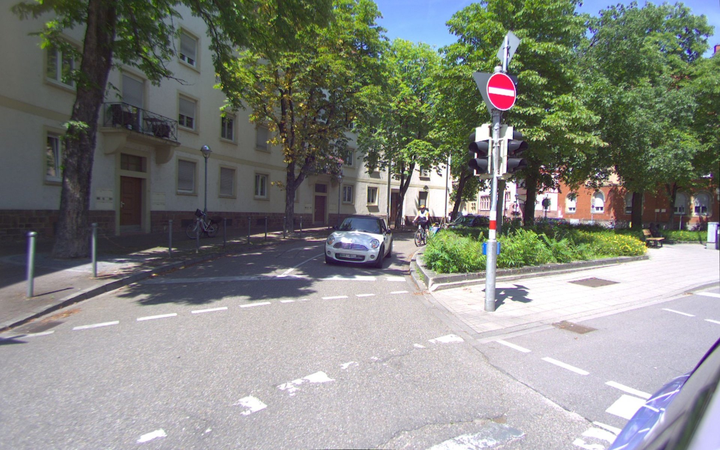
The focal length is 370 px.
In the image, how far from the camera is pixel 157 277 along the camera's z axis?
8.17 m

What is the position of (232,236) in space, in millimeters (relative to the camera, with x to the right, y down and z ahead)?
(-5419, 687, 16400)

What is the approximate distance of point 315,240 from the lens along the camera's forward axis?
1839 centimetres

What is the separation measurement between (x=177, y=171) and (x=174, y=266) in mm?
9968

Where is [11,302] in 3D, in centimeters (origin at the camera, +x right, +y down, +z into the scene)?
(-502, 116, 544)

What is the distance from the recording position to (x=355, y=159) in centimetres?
3187

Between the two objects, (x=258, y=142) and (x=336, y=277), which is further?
(x=258, y=142)

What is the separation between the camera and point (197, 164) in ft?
62.6

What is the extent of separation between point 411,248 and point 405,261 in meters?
4.04

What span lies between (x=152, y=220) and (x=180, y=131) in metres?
4.41

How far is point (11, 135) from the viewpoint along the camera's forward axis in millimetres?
10679

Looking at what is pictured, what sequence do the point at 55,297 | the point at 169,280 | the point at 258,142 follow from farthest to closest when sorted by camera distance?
the point at 258,142 → the point at 169,280 → the point at 55,297

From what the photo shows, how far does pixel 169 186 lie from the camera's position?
1739 centimetres

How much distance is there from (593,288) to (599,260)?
3.73 metres

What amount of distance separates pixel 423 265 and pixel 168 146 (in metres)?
12.9

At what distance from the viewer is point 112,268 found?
322 inches

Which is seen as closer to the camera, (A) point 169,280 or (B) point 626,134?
(A) point 169,280

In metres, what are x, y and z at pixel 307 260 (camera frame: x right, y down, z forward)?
(-1.42, 1.12, 11.02)

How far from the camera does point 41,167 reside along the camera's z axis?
11.6 metres

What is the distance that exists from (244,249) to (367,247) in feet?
18.3

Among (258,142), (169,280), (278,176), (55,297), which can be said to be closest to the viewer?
(55,297)

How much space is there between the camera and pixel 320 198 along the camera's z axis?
29.3 metres

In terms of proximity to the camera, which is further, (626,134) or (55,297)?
(626,134)
